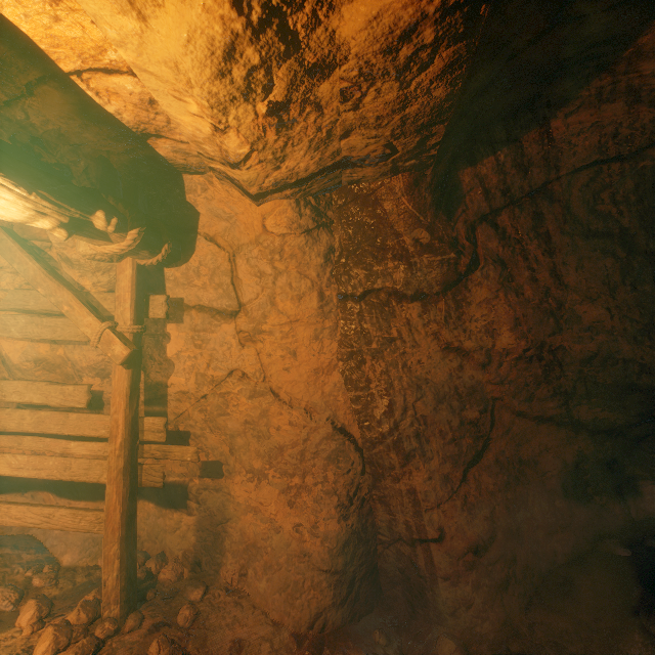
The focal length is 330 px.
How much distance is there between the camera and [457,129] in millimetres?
2670

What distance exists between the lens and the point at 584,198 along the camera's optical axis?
3223 mm

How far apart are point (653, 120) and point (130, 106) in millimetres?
3994

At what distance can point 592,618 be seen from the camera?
2930mm

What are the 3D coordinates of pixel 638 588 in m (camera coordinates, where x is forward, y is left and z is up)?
(2.88, -2.73, -2.30)

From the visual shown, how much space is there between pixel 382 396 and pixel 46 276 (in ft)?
11.2

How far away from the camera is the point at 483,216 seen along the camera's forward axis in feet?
11.0

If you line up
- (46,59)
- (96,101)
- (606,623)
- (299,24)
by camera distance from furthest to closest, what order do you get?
(606,623)
(96,101)
(46,59)
(299,24)

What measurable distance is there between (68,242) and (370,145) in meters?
2.99

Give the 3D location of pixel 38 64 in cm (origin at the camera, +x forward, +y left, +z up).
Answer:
(181, 160, 145)

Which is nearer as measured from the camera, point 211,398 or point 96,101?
point 96,101

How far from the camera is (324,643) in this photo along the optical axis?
10.0 feet

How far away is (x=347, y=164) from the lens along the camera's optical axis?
2.79 meters

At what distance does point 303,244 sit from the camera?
3.40m

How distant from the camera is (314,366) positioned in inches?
143

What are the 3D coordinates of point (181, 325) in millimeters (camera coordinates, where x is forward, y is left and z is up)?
(3809, 1696, 18)

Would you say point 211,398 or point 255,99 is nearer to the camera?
point 255,99

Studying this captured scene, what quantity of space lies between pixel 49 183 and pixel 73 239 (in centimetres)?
149

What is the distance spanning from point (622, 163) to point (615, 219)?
0.51m

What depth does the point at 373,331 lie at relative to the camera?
3459 mm

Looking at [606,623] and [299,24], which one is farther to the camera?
[606,623]

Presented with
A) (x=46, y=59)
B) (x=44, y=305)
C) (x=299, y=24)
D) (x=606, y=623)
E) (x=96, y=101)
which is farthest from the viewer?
(x=44, y=305)

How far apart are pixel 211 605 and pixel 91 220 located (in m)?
3.96
